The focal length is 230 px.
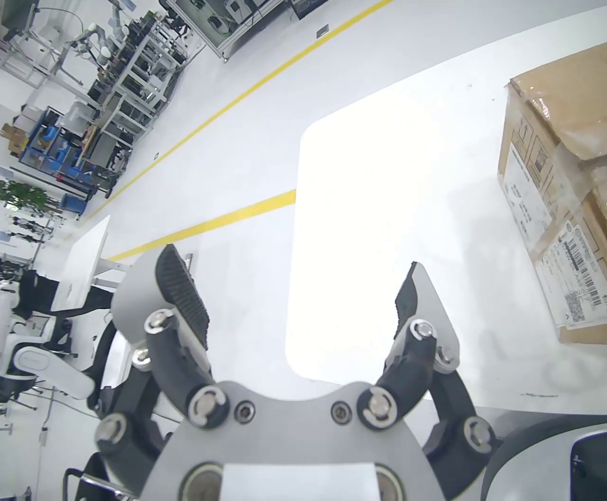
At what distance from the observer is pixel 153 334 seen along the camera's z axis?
73 millimetres

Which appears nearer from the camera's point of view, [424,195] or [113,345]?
[424,195]

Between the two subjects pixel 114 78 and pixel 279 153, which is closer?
pixel 279 153

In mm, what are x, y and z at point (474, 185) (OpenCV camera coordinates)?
(270, -102, 330)

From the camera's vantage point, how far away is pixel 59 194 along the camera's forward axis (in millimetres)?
4945

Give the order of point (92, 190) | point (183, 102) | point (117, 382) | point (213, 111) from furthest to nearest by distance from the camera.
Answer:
point (92, 190) → point (183, 102) → point (213, 111) → point (117, 382)

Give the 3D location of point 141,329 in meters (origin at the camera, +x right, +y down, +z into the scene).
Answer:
(-0.057, 0.028, 0.081)

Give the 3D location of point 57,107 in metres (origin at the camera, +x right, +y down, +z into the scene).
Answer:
(-4.772, -2.902, 4.038)

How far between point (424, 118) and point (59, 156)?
678.8cm

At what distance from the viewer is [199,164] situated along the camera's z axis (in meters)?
2.309

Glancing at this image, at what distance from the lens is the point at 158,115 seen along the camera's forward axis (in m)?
3.909

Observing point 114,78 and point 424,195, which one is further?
point 114,78

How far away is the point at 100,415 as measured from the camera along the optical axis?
126.6cm

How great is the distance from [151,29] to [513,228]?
5.953 meters

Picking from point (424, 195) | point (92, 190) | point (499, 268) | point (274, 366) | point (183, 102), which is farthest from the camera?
point (92, 190)

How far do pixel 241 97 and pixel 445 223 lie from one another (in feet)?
8.502

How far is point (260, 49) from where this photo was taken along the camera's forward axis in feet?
7.851

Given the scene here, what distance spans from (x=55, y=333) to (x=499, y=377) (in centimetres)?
446.2

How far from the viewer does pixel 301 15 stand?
2.101 m

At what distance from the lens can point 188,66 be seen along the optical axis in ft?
12.840

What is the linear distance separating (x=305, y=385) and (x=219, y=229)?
124.0cm

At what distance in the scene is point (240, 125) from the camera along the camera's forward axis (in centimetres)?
208.1

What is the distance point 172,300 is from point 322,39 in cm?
248.5
